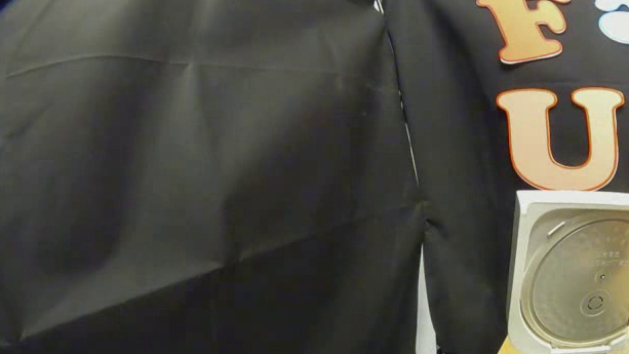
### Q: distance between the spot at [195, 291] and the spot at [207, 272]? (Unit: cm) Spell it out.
four centimetres

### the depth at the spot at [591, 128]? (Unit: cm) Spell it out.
fifty-nine centimetres

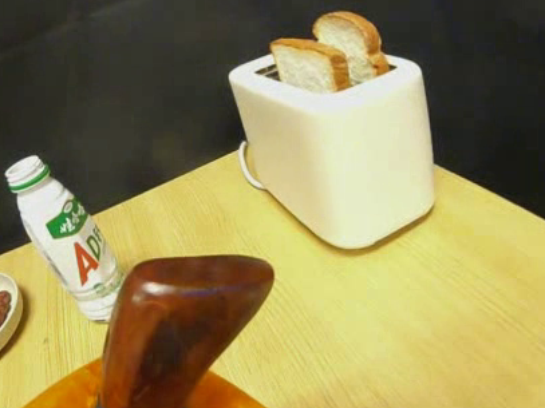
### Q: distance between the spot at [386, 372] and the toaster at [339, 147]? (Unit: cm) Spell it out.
nineteen centimetres

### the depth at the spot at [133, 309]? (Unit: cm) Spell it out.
eight centimetres

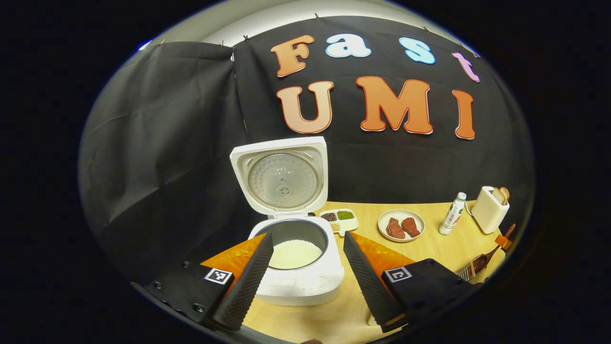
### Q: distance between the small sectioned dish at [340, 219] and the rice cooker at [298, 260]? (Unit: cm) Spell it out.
twenty-eight centimetres

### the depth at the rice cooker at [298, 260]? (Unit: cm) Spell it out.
thirty-eight centimetres

